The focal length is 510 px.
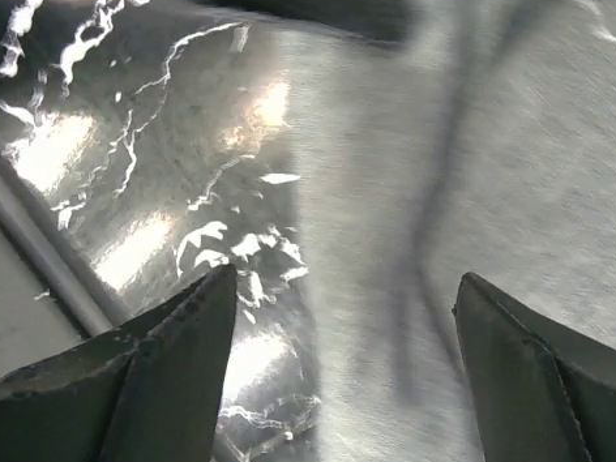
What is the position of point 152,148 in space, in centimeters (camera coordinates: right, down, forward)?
(-7.3, -3.9, 24.5)

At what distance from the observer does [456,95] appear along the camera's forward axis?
0.183 metres

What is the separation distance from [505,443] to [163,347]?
0.226 feet

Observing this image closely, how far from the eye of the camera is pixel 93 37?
0.789ft

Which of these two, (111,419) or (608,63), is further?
(608,63)

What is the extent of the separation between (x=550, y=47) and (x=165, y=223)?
0.185 meters

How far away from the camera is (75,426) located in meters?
0.065

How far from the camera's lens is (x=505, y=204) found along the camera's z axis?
188mm

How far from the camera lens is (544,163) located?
17.9cm

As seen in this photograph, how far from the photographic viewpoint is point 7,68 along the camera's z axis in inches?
10.49

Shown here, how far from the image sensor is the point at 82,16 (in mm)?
240

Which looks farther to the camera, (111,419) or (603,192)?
(603,192)

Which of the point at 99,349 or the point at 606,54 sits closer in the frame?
the point at 99,349

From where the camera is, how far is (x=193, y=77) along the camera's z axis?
22.6 cm

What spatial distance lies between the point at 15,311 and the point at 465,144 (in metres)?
0.273

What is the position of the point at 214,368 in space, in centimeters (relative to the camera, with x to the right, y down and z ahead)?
(-2.2, 3.3, 12.7)

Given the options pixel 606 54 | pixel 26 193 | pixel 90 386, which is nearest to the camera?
pixel 90 386

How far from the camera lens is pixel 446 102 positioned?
184mm

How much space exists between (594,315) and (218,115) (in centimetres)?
17.4

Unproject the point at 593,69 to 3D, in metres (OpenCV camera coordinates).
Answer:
(0.097, -0.055, 0.165)

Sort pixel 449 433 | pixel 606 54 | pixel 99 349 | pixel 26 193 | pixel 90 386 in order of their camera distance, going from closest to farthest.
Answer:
pixel 90 386 → pixel 99 349 → pixel 606 54 → pixel 449 433 → pixel 26 193

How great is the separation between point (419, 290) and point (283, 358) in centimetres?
7.8

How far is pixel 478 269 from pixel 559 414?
5.11 inches
